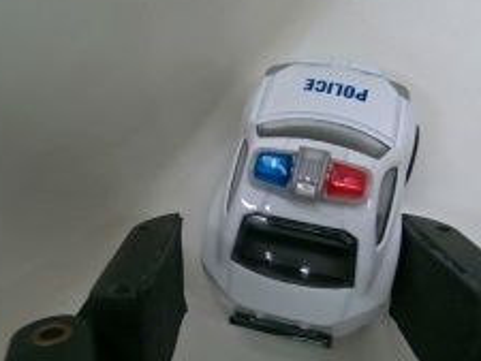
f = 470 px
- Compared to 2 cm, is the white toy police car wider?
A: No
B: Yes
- B
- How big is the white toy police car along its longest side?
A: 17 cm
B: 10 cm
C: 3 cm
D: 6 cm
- D
